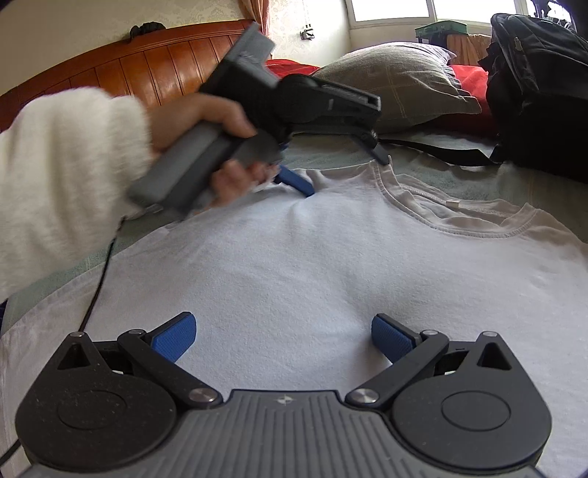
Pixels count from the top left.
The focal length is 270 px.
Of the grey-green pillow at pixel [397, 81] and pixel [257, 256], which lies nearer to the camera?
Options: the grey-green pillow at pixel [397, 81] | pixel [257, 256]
pixel [257, 256]
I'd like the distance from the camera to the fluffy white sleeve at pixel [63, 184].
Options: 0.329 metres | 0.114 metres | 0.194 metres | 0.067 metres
0.114 metres
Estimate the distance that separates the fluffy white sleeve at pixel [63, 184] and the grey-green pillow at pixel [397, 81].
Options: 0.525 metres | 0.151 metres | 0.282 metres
0.525 metres
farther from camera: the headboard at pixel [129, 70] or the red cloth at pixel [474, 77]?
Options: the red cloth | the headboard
the headboard
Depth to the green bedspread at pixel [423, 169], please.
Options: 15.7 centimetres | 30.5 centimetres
30.5 centimetres
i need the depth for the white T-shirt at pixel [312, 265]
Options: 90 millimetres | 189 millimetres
189 millimetres
